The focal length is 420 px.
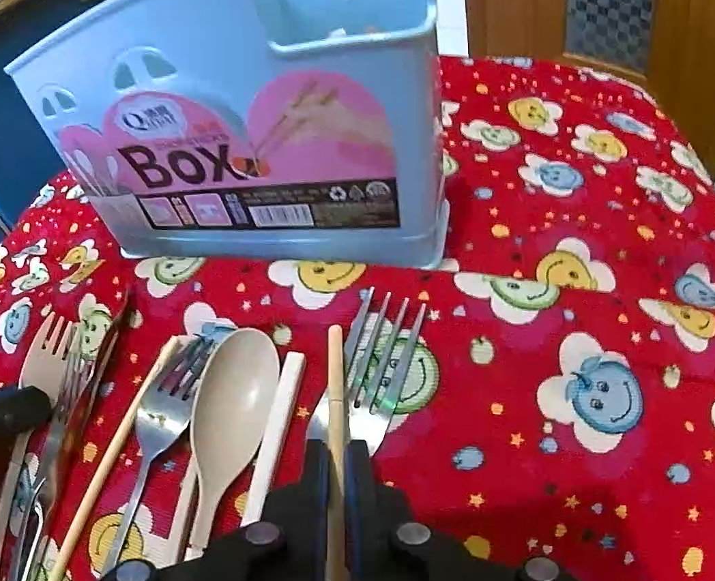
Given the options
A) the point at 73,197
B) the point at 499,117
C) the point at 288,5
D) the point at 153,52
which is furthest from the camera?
the point at 73,197

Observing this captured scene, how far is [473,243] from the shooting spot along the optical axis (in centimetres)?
19.0

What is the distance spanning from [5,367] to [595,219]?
0.34 meters

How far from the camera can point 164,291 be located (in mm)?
176

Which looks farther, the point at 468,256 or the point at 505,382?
the point at 468,256

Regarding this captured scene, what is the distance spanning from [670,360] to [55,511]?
0.808 feet

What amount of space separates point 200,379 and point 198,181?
0.266ft

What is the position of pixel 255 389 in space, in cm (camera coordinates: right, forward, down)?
(-3.6, 14.2, 3.5)

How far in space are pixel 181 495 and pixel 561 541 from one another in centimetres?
12.2

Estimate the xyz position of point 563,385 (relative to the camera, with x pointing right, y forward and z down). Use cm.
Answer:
(7.0, 12.6, 3.0)

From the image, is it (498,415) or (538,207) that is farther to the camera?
(538,207)

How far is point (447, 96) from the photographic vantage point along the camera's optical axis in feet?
0.93

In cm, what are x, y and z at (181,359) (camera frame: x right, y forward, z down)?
(-7.0, 15.5, 2.6)

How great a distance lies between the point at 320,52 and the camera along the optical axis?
11.2cm

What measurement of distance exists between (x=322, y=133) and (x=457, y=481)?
0.12m

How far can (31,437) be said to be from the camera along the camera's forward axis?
0.15 meters

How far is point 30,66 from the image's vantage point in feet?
0.40

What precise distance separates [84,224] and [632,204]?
1.198ft

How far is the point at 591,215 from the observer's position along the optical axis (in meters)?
0.19

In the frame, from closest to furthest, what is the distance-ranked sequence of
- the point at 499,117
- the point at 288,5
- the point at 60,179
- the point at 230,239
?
1. the point at 288,5
2. the point at 230,239
3. the point at 499,117
4. the point at 60,179

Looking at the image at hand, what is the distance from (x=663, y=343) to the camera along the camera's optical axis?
12.3 cm

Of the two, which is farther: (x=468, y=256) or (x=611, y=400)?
(x=468, y=256)

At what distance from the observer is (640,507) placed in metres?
0.09
